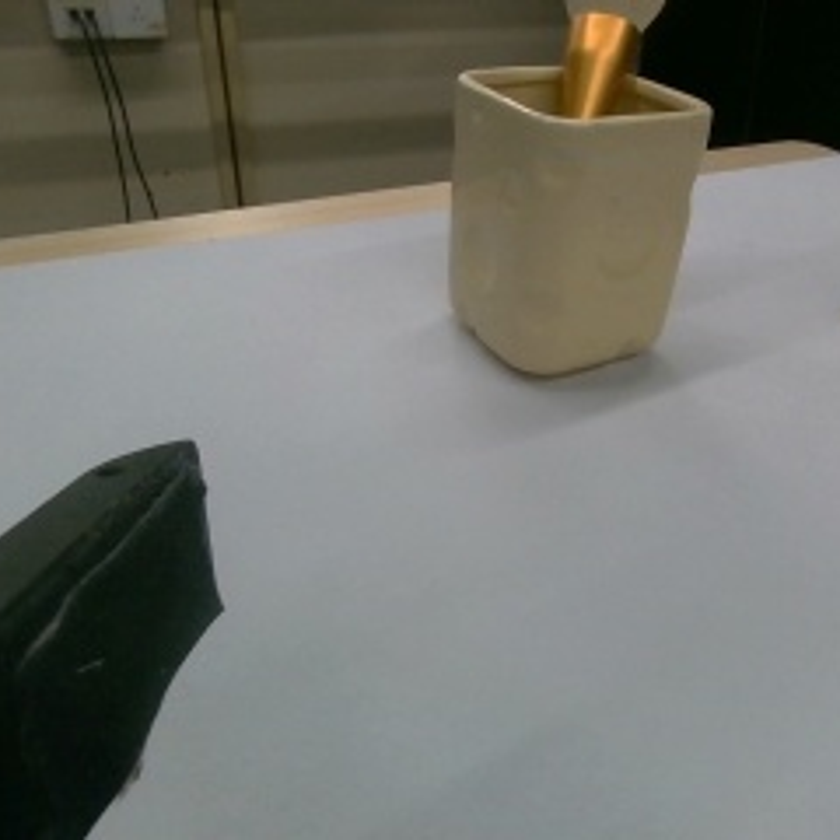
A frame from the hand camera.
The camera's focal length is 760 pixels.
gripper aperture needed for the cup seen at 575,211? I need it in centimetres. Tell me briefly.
The real-world width of the cup seen at 575,211 is close to 9.6 cm.
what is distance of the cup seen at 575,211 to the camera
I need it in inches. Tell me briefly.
The cup seen at 575,211 lies at roughly 10.8 in from the camera.
